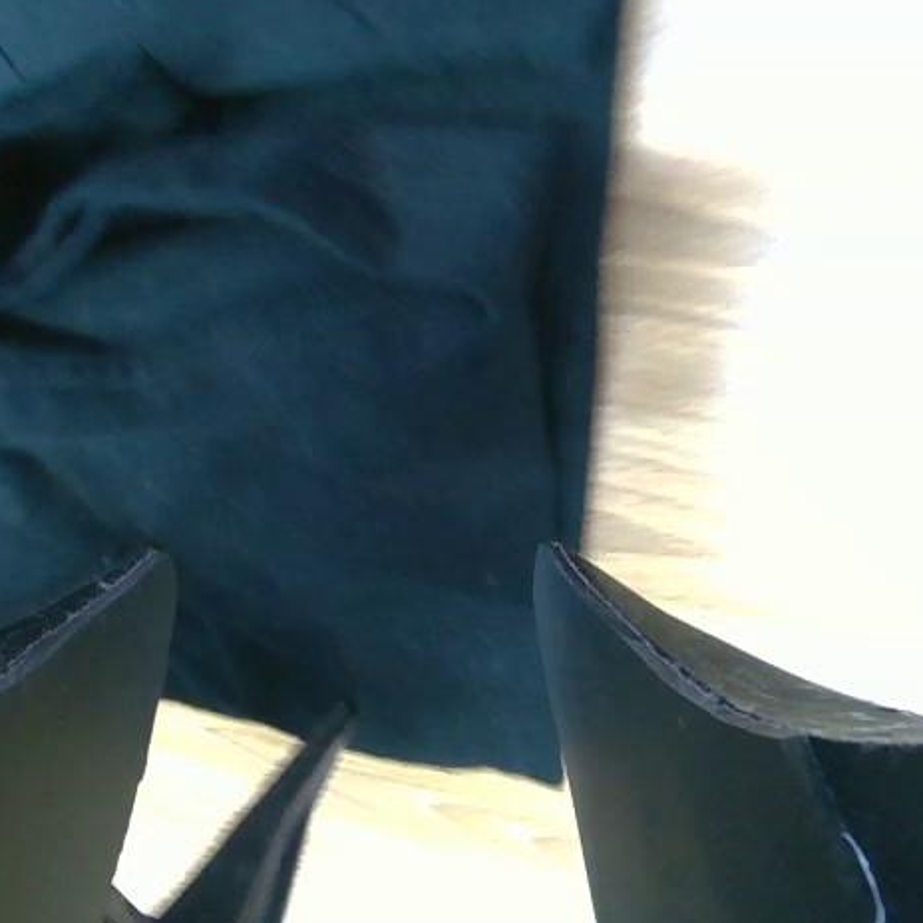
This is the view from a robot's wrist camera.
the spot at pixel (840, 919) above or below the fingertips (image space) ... below
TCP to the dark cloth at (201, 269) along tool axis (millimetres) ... 72
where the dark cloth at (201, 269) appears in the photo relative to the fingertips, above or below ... above
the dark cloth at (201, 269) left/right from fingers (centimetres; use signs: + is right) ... -3.6
